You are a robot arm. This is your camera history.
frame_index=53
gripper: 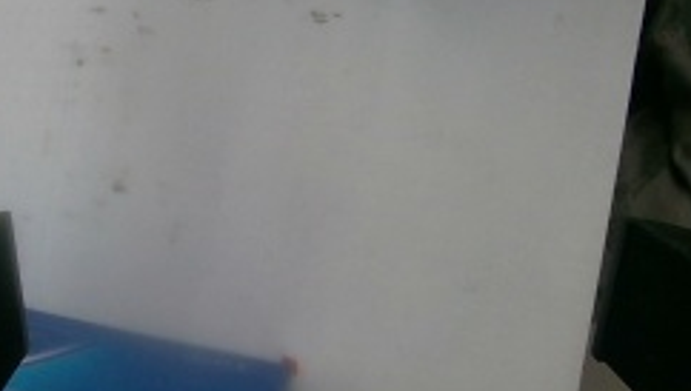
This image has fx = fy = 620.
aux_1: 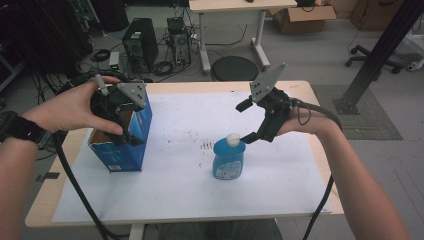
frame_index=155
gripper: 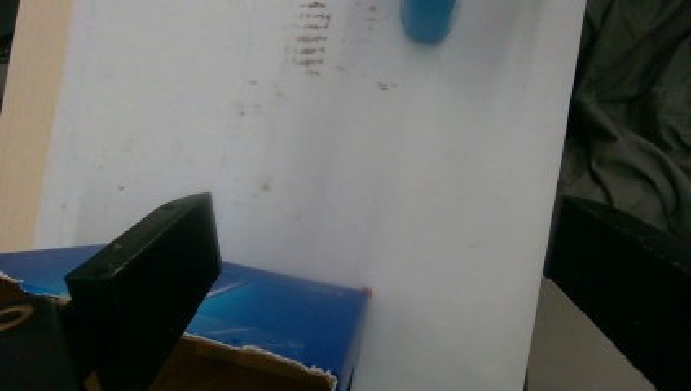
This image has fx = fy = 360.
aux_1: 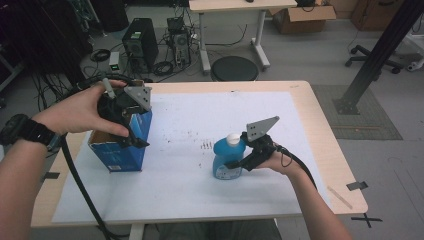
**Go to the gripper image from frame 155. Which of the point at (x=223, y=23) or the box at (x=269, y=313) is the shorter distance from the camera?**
The box at (x=269, y=313)

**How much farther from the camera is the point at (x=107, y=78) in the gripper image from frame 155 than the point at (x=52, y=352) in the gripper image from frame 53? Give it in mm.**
116 millimetres

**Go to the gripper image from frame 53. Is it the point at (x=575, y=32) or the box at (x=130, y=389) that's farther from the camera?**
The point at (x=575, y=32)

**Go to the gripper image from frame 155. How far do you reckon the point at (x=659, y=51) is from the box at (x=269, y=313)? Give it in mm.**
Approx. 500 millimetres

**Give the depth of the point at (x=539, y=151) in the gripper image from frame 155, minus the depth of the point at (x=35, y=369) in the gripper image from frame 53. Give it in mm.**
86 millimetres

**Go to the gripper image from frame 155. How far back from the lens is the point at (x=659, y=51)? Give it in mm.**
Approx. 399 millimetres

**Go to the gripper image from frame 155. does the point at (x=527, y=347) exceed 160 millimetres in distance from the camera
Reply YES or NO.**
YES

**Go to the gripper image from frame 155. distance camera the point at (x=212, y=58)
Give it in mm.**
Approx. 351 millimetres

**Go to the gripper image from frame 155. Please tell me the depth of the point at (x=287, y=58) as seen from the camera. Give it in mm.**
Approx. 340 millimetres

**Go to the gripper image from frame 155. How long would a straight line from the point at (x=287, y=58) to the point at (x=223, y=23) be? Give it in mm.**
Approx. 76 millimetres

